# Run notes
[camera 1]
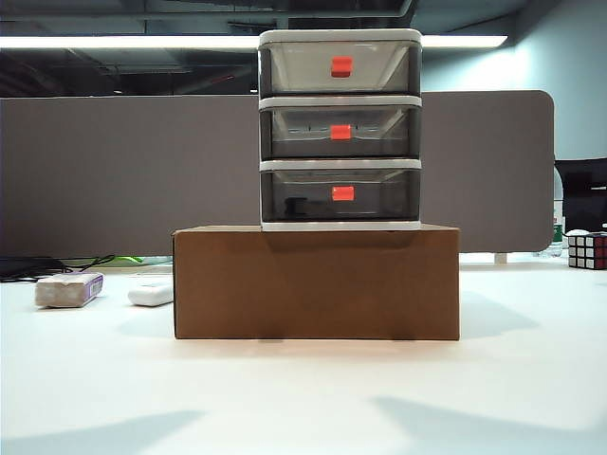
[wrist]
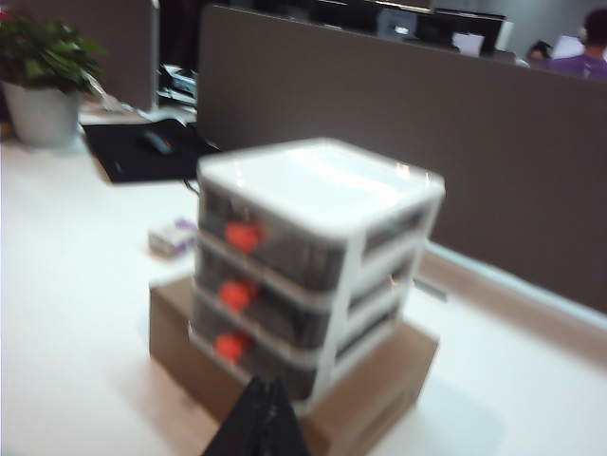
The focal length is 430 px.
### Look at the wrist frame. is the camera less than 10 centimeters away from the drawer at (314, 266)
no

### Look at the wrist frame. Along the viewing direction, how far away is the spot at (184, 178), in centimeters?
91.4 centimeters, roughly.

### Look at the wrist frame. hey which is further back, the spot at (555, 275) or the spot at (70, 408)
The spot at (555, 275), it's more distant.

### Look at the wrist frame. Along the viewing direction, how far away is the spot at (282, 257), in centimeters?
Roughly 27.3 centimeters.

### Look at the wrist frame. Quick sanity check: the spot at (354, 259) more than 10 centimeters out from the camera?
yes

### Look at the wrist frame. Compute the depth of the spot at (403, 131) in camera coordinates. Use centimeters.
It's 76.1 centimeters away.

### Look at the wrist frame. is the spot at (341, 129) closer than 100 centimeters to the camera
yes

